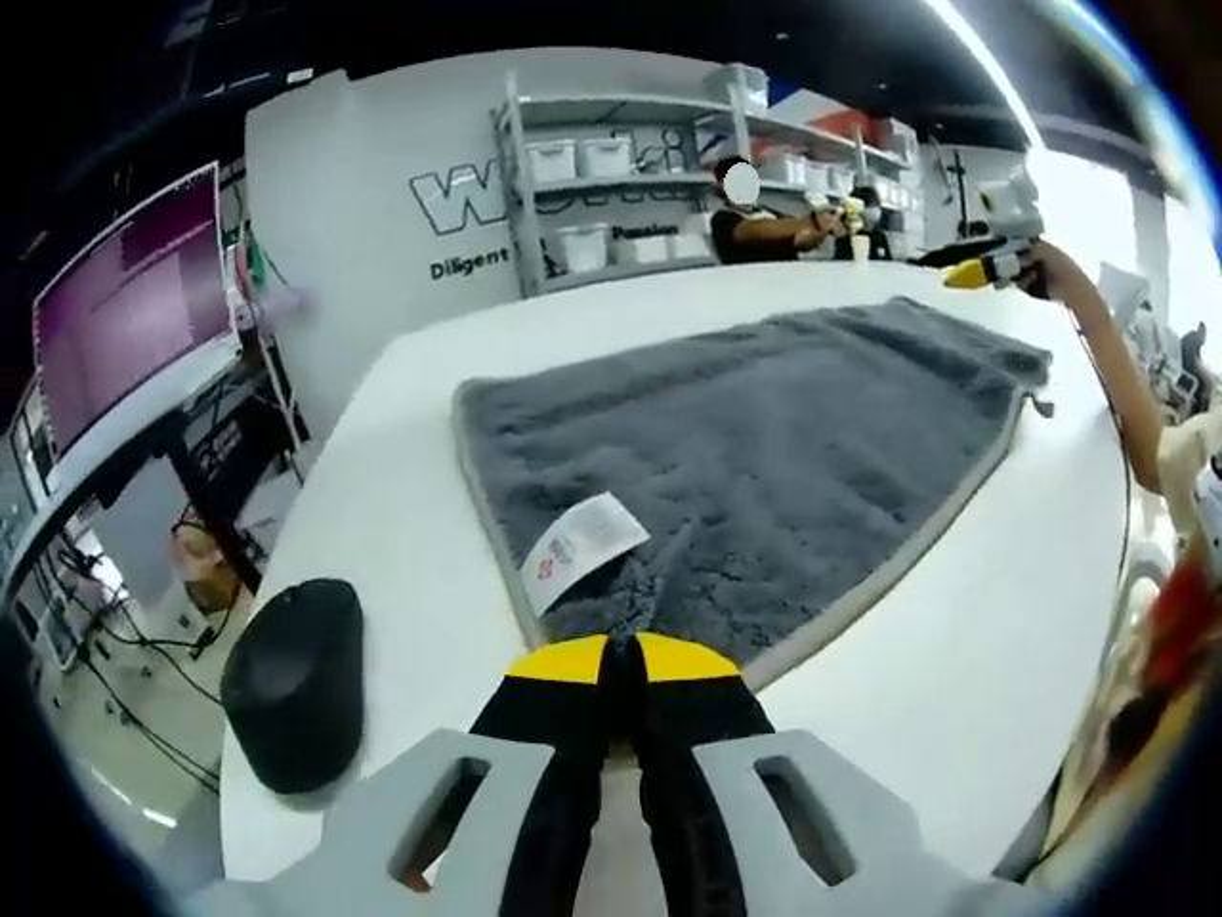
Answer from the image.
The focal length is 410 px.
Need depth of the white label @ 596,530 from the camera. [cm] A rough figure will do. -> 15 cm
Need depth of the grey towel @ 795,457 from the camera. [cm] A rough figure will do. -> 19 cm
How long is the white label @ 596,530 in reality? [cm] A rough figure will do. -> 5 cm
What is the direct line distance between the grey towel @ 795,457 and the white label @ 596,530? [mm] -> 109 mm
